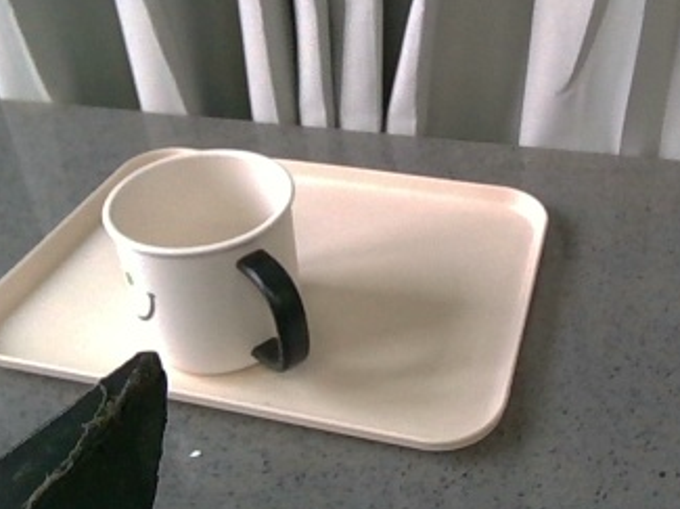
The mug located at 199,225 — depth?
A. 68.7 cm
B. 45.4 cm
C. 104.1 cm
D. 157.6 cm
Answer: B
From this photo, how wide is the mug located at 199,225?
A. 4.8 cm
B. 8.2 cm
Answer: B
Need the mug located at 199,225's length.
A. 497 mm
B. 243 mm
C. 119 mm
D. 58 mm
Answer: C
